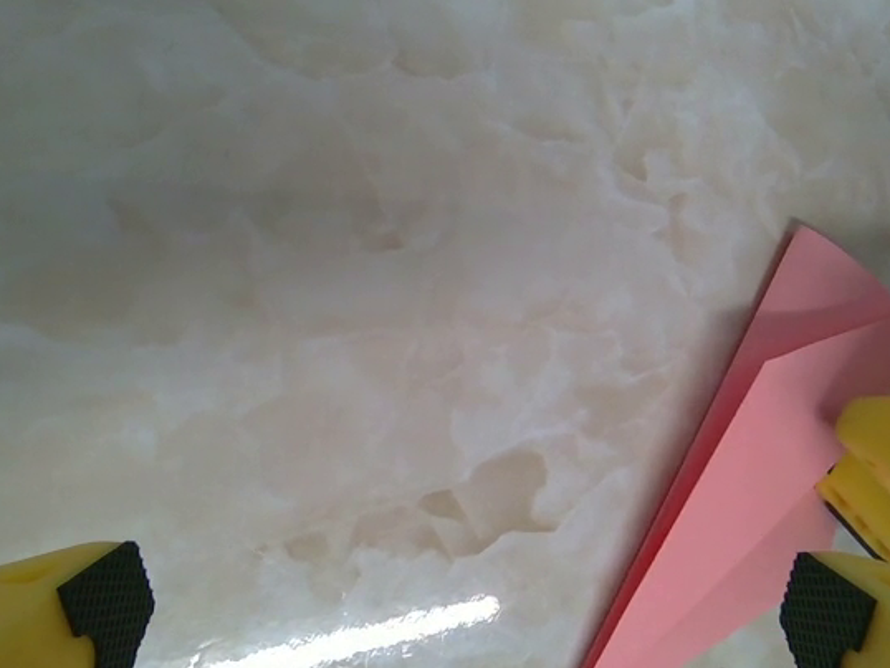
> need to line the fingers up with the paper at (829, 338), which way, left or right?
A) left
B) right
B
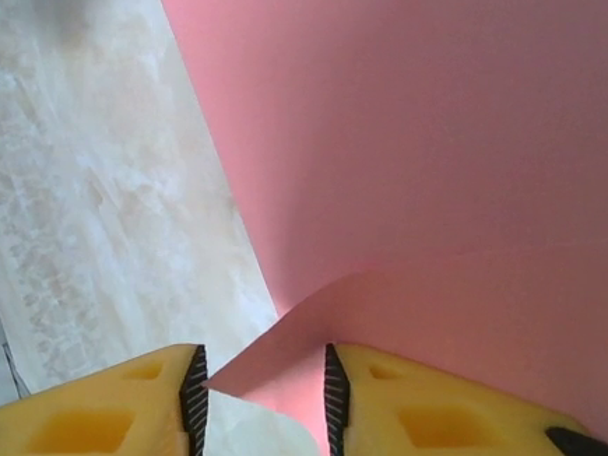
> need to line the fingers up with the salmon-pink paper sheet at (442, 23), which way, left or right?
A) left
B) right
B
